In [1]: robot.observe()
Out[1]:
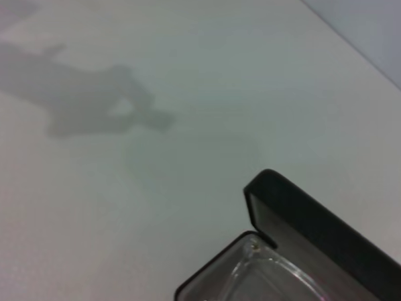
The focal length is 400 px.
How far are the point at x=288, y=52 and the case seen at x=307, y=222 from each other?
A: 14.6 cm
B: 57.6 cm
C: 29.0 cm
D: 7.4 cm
C

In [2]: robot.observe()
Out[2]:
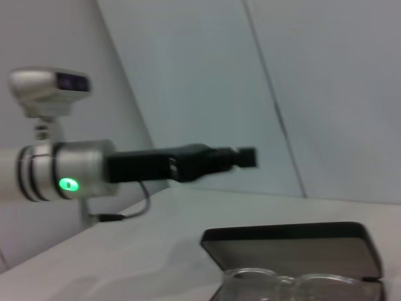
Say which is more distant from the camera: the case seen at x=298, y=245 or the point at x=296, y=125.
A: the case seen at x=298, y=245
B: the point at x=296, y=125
B

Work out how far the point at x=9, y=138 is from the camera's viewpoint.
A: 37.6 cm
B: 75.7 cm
B

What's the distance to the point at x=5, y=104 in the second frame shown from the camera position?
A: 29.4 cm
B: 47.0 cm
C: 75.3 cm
C

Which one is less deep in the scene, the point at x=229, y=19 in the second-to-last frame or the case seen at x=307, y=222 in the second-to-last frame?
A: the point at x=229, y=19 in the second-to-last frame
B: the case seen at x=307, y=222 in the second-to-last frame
B

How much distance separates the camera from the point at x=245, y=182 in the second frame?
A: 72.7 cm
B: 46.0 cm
A

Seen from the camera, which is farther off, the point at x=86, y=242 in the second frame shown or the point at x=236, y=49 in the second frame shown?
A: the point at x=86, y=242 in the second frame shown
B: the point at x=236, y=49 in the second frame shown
A

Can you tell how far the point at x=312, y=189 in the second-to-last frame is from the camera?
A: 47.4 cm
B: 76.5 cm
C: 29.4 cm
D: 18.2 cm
C

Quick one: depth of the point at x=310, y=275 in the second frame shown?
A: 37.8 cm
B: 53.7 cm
A

